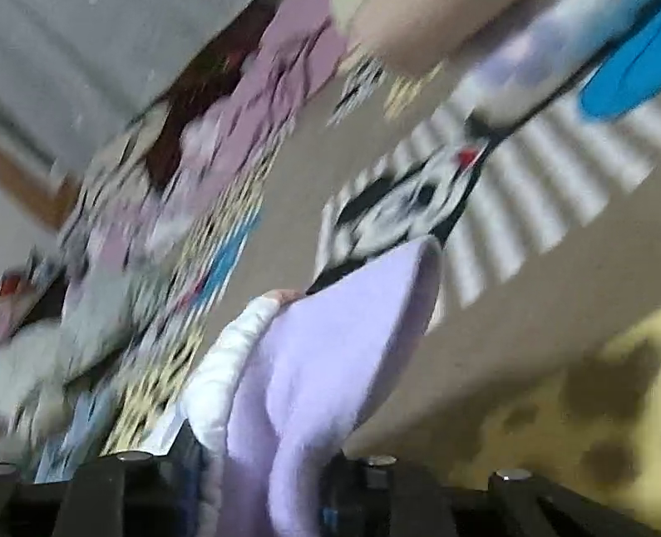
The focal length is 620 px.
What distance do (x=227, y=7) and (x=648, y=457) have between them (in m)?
1.64

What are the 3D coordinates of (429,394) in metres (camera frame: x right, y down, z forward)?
(0.043, 0.053, 0.258)

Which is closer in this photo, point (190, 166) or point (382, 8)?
point (382, 8)

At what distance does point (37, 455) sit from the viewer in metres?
0.81

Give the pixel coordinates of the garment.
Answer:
(321, 357)

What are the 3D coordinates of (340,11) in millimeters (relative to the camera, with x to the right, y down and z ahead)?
(27, -467, 1058)

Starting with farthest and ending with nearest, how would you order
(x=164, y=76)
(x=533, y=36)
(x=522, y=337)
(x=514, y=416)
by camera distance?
(x=164, y=76) > (x=533, y=36) > (x=522, y=337) > (x=514, y=416)

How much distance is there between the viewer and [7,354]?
1.04m

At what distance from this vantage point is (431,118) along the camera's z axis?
50.5 cm

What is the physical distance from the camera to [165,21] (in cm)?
157.3

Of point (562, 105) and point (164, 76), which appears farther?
point (164, 76)

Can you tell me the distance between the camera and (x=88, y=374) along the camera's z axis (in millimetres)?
987

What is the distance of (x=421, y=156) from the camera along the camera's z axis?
1.527 feet

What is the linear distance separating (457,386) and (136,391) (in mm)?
521

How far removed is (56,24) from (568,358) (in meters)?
1.78

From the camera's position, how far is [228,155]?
133.0 cm

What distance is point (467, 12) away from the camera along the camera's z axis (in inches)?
12.23

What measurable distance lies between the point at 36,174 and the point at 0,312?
0.50m
